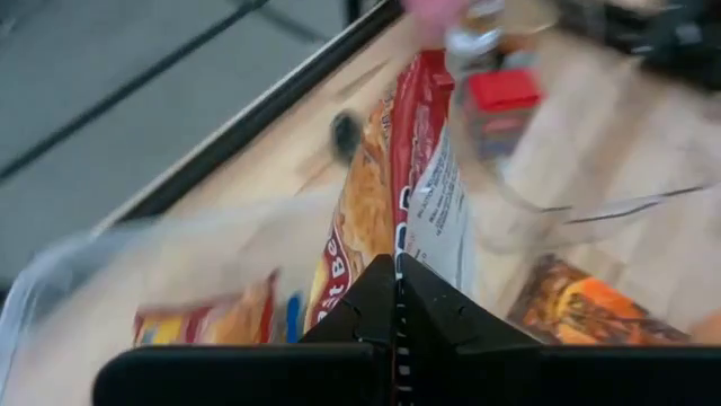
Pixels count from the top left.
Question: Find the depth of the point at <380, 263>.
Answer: 9.7 cm

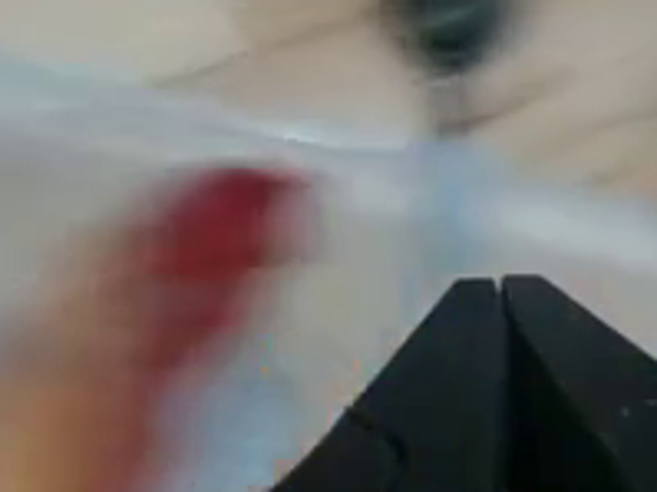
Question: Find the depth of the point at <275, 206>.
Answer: 31.8 cm

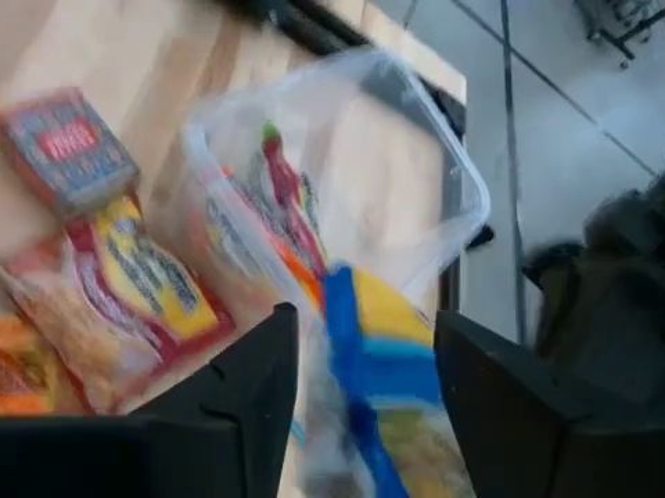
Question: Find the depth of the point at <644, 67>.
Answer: 463.0 cm

